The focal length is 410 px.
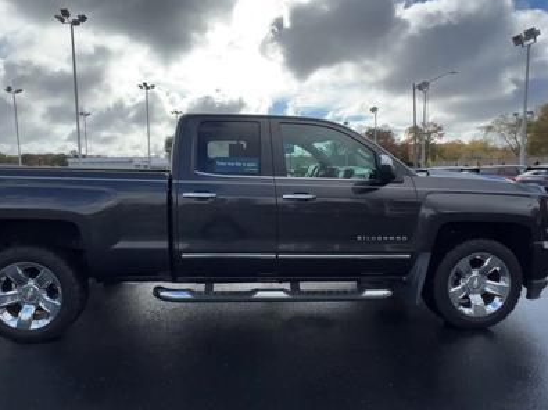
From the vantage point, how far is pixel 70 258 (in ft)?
12.6

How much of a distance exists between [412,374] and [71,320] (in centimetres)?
300

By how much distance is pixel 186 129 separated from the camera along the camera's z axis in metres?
3.87

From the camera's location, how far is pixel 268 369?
3.32 metres

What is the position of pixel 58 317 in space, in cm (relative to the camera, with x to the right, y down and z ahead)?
(-199, 105, 362)

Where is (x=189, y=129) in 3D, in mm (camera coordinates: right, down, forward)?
(-821, -725, 3870)

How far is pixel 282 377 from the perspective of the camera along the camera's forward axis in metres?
3.20

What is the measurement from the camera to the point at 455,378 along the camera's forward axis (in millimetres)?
3281

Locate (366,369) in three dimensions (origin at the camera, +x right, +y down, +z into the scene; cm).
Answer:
(74, 133, 339)

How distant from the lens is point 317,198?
12.5 ft

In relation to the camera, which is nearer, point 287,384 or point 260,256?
point 287,384

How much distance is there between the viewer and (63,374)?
10.2 feet

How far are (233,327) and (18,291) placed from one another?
6.82ft

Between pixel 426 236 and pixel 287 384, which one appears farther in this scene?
pixel 426 236

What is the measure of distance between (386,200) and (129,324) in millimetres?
2862

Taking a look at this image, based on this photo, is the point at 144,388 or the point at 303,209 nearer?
the point at 144,388

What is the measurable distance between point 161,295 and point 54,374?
1.02 meters

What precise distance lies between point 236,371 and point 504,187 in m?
3.12

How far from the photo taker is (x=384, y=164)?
3881 millimetres

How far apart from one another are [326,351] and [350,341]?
33 cm

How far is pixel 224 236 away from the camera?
3.73 m
